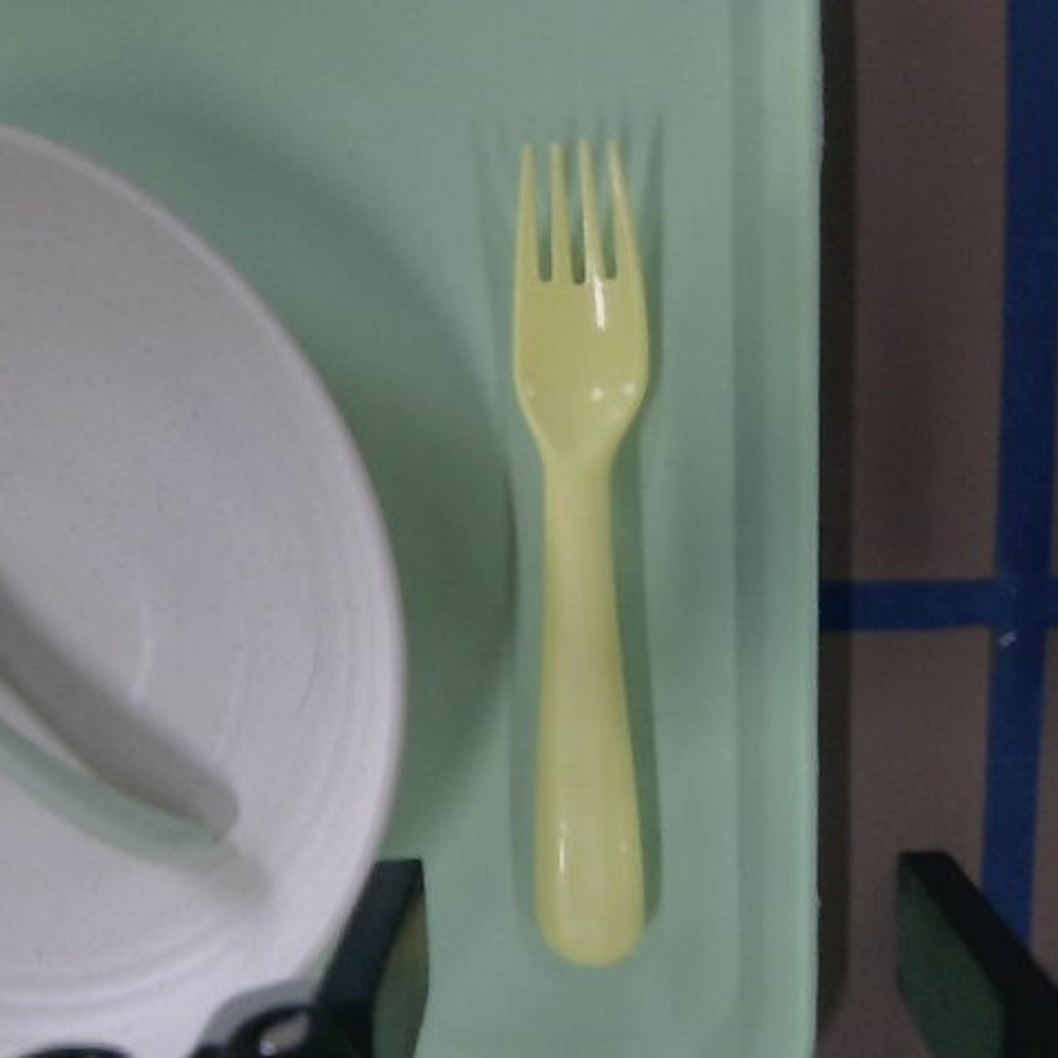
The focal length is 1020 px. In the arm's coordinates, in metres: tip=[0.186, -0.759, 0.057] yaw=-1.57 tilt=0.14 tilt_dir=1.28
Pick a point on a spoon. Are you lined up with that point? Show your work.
Spoon: at (89, 803)
Spot straight below the gripper: (674, 793)
Offset right in the image ≈ -0.127 m
Offset up in the image ≈ -0.003 m
Image right, in the arm's axes = (cos(yaw), sin(yaw)) = (cos(-1.57), sin(-1.57)) = (0.001, -1.000)
Image up, in the arm's axes = (-sin(yaw), cos(yaw)) = (1.000, 0.001)
Move = offset right × image right + offset up × image up = -0.127 × (0.001, -1.000) + (-0.003) × (1.000, 0.001) = (-0.003, 0.127) m
New position = tip + move = (0.186, -0.759) + (-0.003, 0.127) = (0.183, -0.632) m
Distance to move = √((-0.003)² + 0.127²) = 0.127 m
Lined up (within 0.02 m)? 0.127 ≥ 0.02, so no
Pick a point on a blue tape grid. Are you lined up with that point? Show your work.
Blue tape grid: at (1026, 600)
Spot straight below the gripper: (674, 793)
Offset right in the image ≈ 0.069 m
Offset up in the image ≈ 0.041 m
Image right, in the arm's axes = (cos(yaw), sin(yaw)) = (cos(-1.57), sin(-1.57)) = (0.001, -1.000)
Image up, in the arm's axes = (-sin(yaw), cos(yaw)) = (1.000, 0.001)
Move = offset right × image right + offset up × image up = 0.069 × (0.001, -1.000) + 0.041 × (1.000, 0.001) = (0.041, -0.069) m
New position = tip + move = (0.186, -0.759) + (0.041, -0.069) = (0.227, -0.828) m
Distance to move = √(0.041² + (-0.069)²) = 0.080 m
Lined up (within 0.02 m)? 0.080 ≥ 0.02, so no
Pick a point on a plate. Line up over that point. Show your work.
Plate: at (124, 497)
Spot straight below the gripper: (674, 793)
Offset right in the image ≈ -0.115 m
Offset up in the image ≈ 0.064 m
Image right, in the arm's axes = (cos(yaw), sin(yaw)) = (cos(-1.57), sin(-1.57)) = (0.001, -1.000)
Image up, in the arm's axes = (-sin(yaw), cos(yaw)) = (1.000, 0.001)
Move = offset right × image right + offset up × image up = -0.115 × (0.001, -1.000) + 0.064 × (1.000, 0.001) = (0.064, 0.115) m
New position = tip + move = (0.186, -0.759) + (0.064, 0.115) = (0.250, -0.644) m
Distance to move = √(0.064² + 0.115²) = 0.132 m
Lined up before moving (within 0.02 m)? 0.132 ≥ 0.02, so no
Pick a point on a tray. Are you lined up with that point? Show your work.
Tray: at (336, 142)
Spot straight below the gripper: (674, 793)
Offset right in the image ≈ -0.066 m
Offset up in the image ≈ 0.135 m
Image right, in the arm's axes = (cos(yaw), sin(yaw)) = (cos(-1.57), sin(-1.57)) = (0.001, -1.000)
Image up, in the arm's axes = (-sin(yaw), cos(yaw)) = (1.000, 0.001)
Move = offset right × image right + offset up × image up = -0.066 × (0.001, -1.000) + 0.135 × (1.000, 0.001) = (0.135, 0.066) m
New position = tip + move = (0.186, -0.759) + (0.135, 0.066) = (0.321, -0.693) m
Distance to move = √(0.135² + 0.066²) = 0.150 m
Lined up (within 0.02 m)? 0.150 ≥ 0.02, so no
